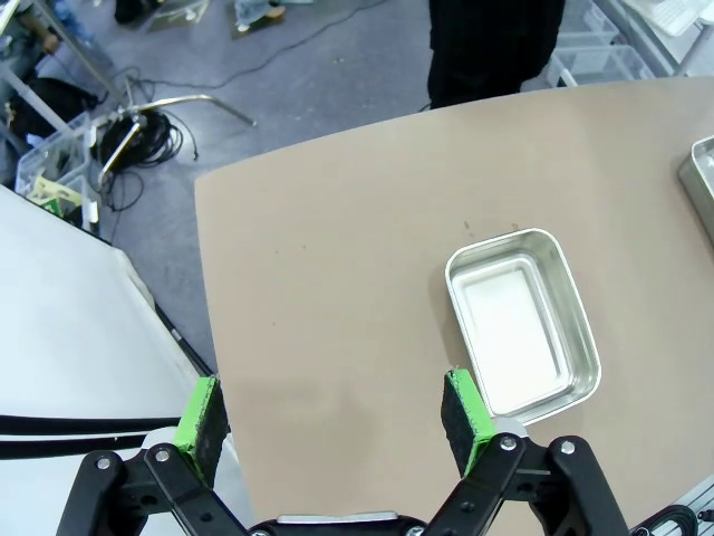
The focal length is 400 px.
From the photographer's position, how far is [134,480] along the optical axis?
0.085m

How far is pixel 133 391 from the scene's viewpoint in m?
0.920

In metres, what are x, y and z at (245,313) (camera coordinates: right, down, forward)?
(-0.128, 0.045, 0.453)

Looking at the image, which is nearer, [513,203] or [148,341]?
[513,203]

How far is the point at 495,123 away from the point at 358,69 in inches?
49.12

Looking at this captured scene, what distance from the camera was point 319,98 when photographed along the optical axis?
1514 millimetres

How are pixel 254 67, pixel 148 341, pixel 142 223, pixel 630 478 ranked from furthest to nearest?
pixel 254 67
pixel 142 223
pixel 148 341
pixel 630 478

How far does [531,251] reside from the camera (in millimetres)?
438

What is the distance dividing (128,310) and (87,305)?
0.226 m

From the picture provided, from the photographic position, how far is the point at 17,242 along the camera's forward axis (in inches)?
31.83

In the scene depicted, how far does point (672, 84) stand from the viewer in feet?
1.602

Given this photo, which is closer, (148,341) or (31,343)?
(31,343)

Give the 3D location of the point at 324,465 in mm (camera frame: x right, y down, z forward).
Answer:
(-35, 205, 402)

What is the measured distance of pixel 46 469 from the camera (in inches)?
14.93

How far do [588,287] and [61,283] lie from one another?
1.206 meters

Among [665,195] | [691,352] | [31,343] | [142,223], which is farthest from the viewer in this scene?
[142,223]

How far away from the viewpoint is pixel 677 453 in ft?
1.162

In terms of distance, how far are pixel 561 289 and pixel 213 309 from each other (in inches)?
15.77

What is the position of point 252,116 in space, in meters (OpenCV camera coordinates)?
(-0.423, -0.637, 1.523)

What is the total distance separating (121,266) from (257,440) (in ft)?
4.178

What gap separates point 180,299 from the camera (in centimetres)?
136.5

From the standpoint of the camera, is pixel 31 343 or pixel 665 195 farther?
pixel 31 343

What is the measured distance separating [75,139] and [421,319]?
1872mm
